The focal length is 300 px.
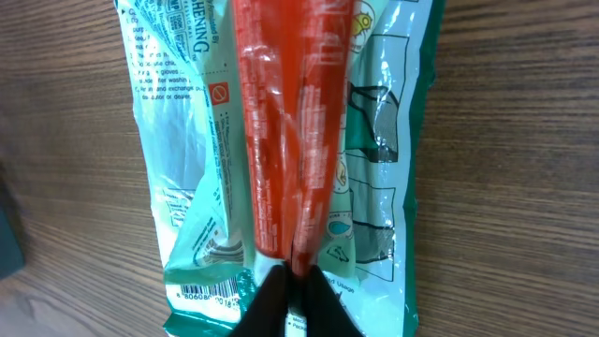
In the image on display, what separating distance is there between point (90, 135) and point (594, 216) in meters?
0.248

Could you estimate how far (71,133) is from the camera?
0.200 metres

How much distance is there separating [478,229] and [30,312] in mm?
477

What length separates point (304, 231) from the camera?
0.263 feet

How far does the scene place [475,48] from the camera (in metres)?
0.093

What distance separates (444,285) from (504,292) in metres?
0.021

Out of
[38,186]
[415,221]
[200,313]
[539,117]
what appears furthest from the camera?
[38,186]

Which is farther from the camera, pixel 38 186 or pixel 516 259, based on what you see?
pixel 38 186

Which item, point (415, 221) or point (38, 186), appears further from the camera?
point (38, 186)

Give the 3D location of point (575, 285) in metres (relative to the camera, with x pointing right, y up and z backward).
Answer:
(0.095, -0.040, -0.103)

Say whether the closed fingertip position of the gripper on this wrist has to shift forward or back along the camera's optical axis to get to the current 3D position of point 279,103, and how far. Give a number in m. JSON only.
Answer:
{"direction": "back", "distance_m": 0.019}

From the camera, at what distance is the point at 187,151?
13.8cm

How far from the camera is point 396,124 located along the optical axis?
0.096 m

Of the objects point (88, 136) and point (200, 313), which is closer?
point (200, 313)

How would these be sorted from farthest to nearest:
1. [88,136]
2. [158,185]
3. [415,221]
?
[88,136], [158,185], [415,221]

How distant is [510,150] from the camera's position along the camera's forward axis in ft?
0.321

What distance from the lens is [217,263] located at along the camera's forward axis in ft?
0.376

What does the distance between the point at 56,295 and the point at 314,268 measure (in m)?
0.345

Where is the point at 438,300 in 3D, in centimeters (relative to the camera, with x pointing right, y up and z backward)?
(5.9, -5.6, -12.6)

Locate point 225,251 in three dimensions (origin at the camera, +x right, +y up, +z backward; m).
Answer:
(-0.026, -0.031, -0.112)

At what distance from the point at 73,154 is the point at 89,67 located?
2.73 inches

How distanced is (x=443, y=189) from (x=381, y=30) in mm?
61

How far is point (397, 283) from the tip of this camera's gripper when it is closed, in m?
0.043

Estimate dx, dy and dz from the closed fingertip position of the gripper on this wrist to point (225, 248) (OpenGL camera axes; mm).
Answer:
(-26, 5, -17)

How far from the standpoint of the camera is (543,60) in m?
0.087

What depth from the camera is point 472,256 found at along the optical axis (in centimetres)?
11.4

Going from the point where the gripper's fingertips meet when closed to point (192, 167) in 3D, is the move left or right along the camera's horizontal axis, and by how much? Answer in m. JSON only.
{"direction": "left", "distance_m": 0.048}
